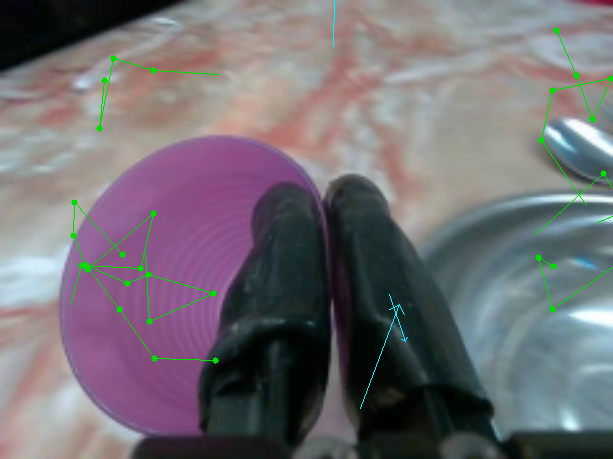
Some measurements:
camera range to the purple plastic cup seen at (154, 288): 12 centimeters
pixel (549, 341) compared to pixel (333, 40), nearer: Pixel (549, 341)
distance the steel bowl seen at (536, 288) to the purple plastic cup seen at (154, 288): 16 centimeters
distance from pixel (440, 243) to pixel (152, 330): 14 centimeters
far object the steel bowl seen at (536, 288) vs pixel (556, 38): Pixel (556, 38)
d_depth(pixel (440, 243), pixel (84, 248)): 8 centimeters
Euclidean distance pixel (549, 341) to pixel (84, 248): 19 centimeters
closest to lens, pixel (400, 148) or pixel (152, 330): Pixel (152, 330)
